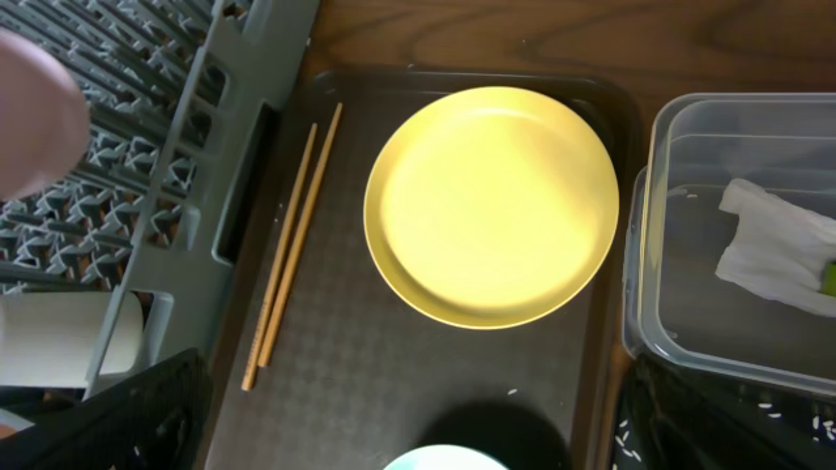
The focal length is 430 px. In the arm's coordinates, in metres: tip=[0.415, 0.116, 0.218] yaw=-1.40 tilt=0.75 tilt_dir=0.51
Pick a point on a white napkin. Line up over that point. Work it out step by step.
White napkin: pixel (779, 253)
Going straight down, the gripper lands at: (507, 365)
Offset right in the picture ≈ 0.165 m
Offset up in the picture ≈ 0.066 m
Picture right, in the arm's axes = (cos(yaw), sin(yaw)) = (cos(-1.40), sin(-1.40)) = (0.170, -0.985)
Picture up, in the arm's axes = (-sin(yaw), cos(yaw)) = (0.985, 0.170)
Move = offset right * picture right + offset up * picture up = 0.165 * (0.170, -0.985) + 0.066 * (0.985, 0.170) = (0.093, -0.151) m
Target = tip + move = (0.415, 0.116) + (0.093, -0.151) = (0.508, -0.035) m
Distance to move = sqrt(0.093^2 + (-0.151)^2) = 0.177 m
Already lined up (within 0.02 m)? 0.177 >= 0.02, so no
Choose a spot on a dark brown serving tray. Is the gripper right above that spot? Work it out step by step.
Dark brown serving tray: pixel (375, 370)
Going straight down, the gripper lands at: (507, 365)
Offset right in the picture ≈ -0.099 m
Offset up in the picture ≈ -0.005 m
Picture right, in the arm's axes = (cos(yaw), sin(yaw)) = (cos(-1.40), sin(-1.40)) = (0.170, -0.985)
Picture up, in the arm's axes = (-sin(yaw), cos(yaw)) = (0.985, 0.170)
Move = offset right * picture right + offset up * picture up = -0.099 * (0.170, -0.985) + (-0.005) * (0.985, 0.170) = (-0.022, 0.097) m
Target = tip + move = (0.415, 0.116) + (-0.022, 0.097) = (0.393, 0.213) m
Distance to move = sqrt((-0.022)^2 + 0.097^2) = 0.099 m
Lined up (within 0.02 m)? 0.099 >= 0.02, so no
